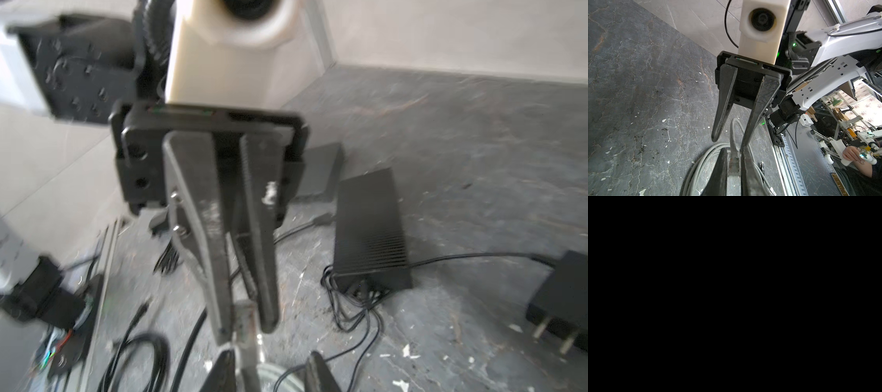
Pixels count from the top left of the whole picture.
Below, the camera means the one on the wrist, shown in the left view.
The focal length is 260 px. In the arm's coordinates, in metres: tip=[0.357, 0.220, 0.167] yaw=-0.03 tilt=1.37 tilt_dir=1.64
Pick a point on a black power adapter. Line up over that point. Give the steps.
Black power adapter: at (580, 301)
Where the gripper would land: (268, 362)
Error right in the image ~ 0.157 m
Error up in the image ~ 0.052 m
Image right, in the arm's axes = (cos(yaw), sin(yaw)) = (cos(-0.03), sin(-0.03)) = (1.000, -0.030)
Image up, in the arm's axes = (-sin(yaw), cos(yaw)) = (0.030, 1.000)
Move = error right * image right + error up * image up = 0.157 * (1.000, -0.030) + 0.052 * (0.030, 1.000) = (0.159, 0.047) m
New position = tip + move = (0.357, 0.220) + (0.159, 0.047) = (0.516, 0.267) m
Distance to move = sqrt(0.159**2 + 0.047**2) = 0.166 m
Lined up before the move (within 0.02 m)? 0.166 >= 0.02, so no
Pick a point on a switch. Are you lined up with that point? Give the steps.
Switch: at (369, 229)
Where the gripper would land: (268, 362)
Error right in the image ~ 0.056 m
Error up in the image ~ 0.158 m
Image right, in the arm's axes = (cos(yaw), sin(yaw)) = (cos(-0.03), sin(-0.03)) = (1.000, -0.030)
Image up, in the arm's axes = (-sin(yaw), cos(yaw)) = (0.030, 1.000)
Move = error right * image right + error up * image up = 0.056 * (1.000, -0.030) + 0.158 * (0.030, 1.000) = (0.061, 0.156) m
New position = tip + move = (0.357, 0.220) + (0.061, 0.156) = (0.418, 0.376) m
Distance to move = sqrt(0.061**2 + 0.156**2) = 0.168 m
Lined up (within 0.02 m)? 0.168 >= 0.02, so no
